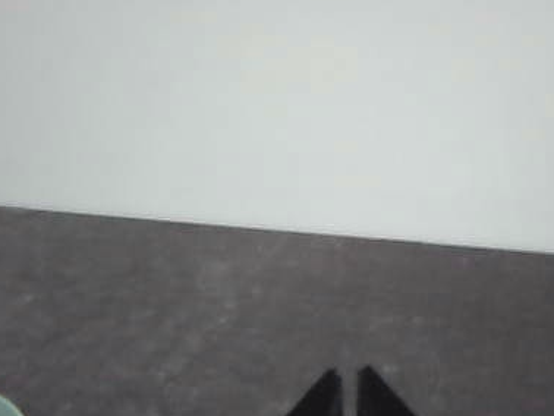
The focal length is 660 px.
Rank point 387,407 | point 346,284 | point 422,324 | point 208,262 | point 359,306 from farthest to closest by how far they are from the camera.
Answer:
1. point 208,262
2. point 346,284
3. point 359,306
4. point 422,324
5. point 387,407

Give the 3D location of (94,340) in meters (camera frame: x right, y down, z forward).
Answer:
(-0.145, 0.107, 0.544)

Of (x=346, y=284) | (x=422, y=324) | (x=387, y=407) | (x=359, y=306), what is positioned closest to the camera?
(x=387, y=407)

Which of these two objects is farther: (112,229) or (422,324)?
(112,229)

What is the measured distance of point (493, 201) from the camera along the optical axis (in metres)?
0.71

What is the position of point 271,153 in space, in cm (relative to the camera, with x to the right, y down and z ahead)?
(-0.5, -6.2, 75.4)

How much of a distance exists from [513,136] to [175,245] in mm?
385

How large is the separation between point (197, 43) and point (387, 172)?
249mm

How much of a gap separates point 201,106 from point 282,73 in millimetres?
101

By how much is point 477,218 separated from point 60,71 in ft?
1.63

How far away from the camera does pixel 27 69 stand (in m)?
0.80

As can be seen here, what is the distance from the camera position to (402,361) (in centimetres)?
50.4

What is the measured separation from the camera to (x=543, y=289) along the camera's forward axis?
624mm

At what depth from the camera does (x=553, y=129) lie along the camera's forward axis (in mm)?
666

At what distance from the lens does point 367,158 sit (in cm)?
72.8

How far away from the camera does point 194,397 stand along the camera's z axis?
1.525ft

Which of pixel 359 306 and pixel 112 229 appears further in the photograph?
pixel 112 229

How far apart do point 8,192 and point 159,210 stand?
0.638 feet

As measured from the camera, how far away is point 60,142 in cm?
81.6

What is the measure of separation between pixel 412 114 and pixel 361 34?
0.326 ft

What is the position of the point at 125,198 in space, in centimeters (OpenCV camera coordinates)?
(-18.1, -1.1, 82.0)

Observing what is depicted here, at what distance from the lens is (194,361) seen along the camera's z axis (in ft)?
1.68

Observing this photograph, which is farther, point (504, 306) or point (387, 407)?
point (504, 306)
